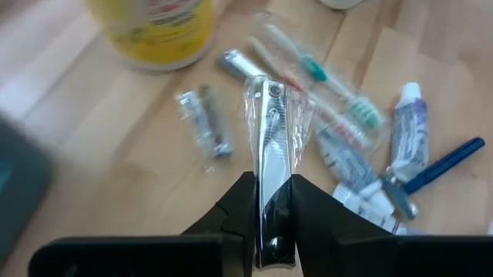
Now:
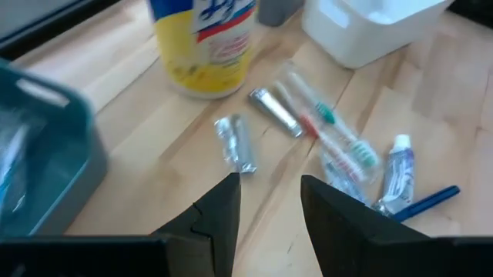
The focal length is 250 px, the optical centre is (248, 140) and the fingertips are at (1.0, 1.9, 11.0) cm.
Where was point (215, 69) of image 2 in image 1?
[164, 30]
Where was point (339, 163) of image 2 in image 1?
[335, 129]
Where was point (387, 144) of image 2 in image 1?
[392, 97]
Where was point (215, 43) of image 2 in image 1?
out of view
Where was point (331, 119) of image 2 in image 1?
[321, 75]
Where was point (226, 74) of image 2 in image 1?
[180, 35]
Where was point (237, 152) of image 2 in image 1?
[209, 132]
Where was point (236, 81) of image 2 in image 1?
[198, 44]
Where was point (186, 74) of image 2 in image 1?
[130, 41]
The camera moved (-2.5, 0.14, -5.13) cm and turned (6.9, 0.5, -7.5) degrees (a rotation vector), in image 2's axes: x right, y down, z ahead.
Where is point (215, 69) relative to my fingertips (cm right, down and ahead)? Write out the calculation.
Same point in image 1: (164, 30)
Lens distortion: small
Corrected for the turn = (164, 30) rotated by (-6.9, -0.5, 7.5) degrees = (178, 54)
Disparity in x = 178 − 215 = -37 px
Pixels from centre = 178 − 248 = -70 px
Depth = (focal length × move right − pixels from centre × move ahead) / disparity = (250 × (-2.5) − (-70) × (-5.13)) / (-37) = (-625 − 359.1) / (-37) = -984.1 / (-37) = 26.6 cm
Right of the camera = (x − centre x) × depth / focal length = (215 − 248) × 26.6 / 250 = -3.5 cm
Down from the camera = (y − centre y) × depth / focal length = (69 − 140) × 26.6 / 250 = -7.6 cm
From the fingertips = (right, down, depth) − fingertips = (-3.5, -7.6, 26.6) − (1.0, 1.9, 11.0) = (-4.5, -9.5, 15.6) cm
Between the fingers? no
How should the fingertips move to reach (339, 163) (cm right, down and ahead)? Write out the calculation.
Same point in image 1: (335, 129)
Lens distortion: small
Corrected for the turn = (335, 129) rotated by (-6.9, -0.5, 7.5) degrees = (332, 170)
Disparity in x = 332 − 339 = -7 px, too small to triangulate
Depth ≈ 27.7 cm
Right of the camera = (x − centre x) × depth / focal length = (339 − 248) × 27.7 / 250 = 10.1 cm
Down from the camera = (y − centre y) × depth / focal length = (163 − 140) × 27.7 / 250 = 2.5 cm
From the fingertips = (right, down, depth) − fingertips = (10.1, 2.5, 27.7) − (1.0, 1.9, 11.0) = (9.1, 0.6, 16.7) cm
Between the fingers? no
